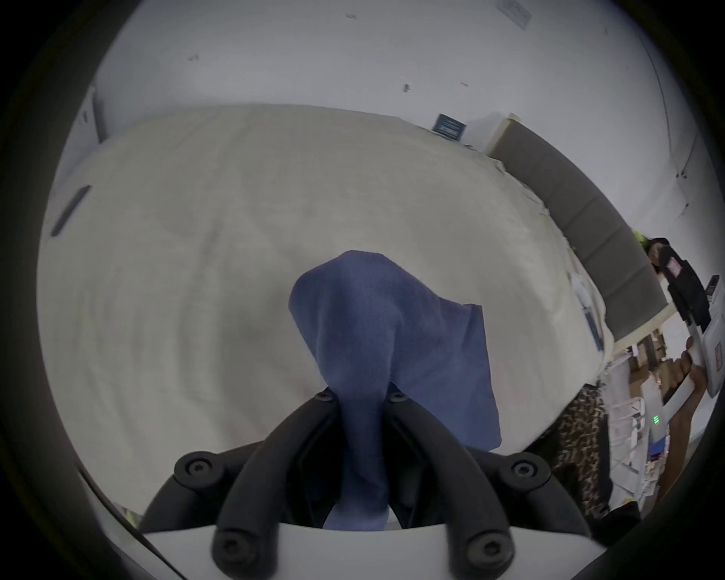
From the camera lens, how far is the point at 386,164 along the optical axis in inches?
17.21

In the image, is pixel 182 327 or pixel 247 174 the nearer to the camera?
pixel 182 327

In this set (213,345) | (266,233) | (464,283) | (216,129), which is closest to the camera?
(213,345)

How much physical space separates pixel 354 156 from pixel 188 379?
1.610 ft

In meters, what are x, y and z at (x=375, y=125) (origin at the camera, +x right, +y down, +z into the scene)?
(0.044, -0.593, 0.621)

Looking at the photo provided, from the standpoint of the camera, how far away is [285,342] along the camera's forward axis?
195mm

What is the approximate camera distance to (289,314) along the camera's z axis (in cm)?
21.0

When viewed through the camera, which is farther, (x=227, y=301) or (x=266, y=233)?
(x=266, y=233)

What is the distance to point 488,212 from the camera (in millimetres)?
469

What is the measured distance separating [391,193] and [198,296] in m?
0.350

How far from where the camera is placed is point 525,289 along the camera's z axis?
365mm

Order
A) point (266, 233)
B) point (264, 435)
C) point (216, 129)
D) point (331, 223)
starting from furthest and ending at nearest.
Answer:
point (216, 129) > point (331, 223) > point (266, 233) > point (264, 435)

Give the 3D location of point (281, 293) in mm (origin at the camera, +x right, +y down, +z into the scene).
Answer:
(-87, 3, 218)

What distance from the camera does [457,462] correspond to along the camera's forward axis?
46 millimetres

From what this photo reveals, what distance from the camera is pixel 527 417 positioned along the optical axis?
22.3cm

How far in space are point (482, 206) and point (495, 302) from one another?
0.299 meters

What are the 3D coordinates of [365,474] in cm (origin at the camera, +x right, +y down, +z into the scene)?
(0.1, 9.0, 7.9)

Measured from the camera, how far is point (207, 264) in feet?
0.671

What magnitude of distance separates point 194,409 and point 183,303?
109 mm

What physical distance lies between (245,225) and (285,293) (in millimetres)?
116

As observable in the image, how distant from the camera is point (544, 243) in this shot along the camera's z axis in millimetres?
512

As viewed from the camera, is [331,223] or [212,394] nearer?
[212,394]

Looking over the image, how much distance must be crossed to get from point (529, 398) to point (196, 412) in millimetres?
430
